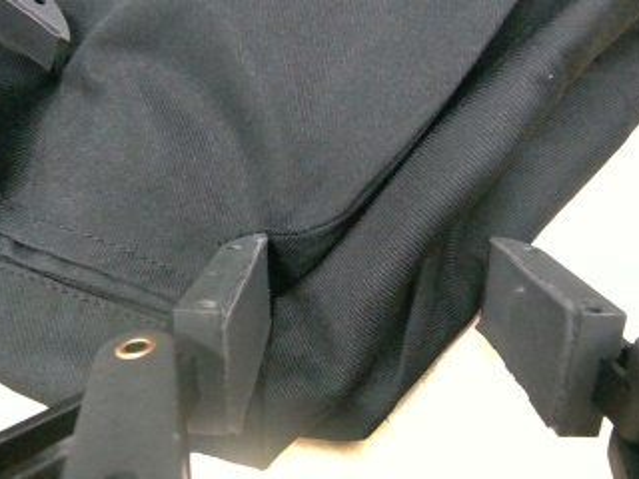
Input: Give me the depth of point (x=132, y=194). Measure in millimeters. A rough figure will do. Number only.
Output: 113
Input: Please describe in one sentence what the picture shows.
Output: A close view shows a piece of dark, stitched fabric lying in folds on a pale surface, with the dark fingers of a gripper in the foreground.
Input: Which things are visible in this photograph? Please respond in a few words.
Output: Dark fabric, gripper fingers, pale surface
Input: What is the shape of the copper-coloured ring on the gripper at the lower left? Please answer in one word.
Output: Round
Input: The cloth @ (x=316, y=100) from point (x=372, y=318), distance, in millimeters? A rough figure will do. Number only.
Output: 51
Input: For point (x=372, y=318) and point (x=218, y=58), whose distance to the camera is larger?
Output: point (x=218, y=58)
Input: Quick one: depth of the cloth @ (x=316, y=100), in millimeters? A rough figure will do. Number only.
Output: 101
